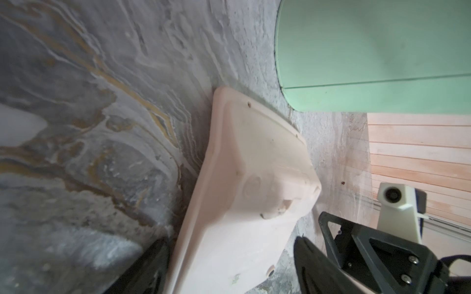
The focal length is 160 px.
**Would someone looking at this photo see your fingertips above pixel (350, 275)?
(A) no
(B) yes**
B

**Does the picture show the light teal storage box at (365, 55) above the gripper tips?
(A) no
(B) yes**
B

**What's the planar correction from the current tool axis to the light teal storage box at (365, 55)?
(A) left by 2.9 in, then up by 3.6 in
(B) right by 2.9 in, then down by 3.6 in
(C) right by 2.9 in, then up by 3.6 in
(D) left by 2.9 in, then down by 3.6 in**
C

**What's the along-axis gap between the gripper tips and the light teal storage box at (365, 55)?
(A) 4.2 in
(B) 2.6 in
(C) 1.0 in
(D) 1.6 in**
D

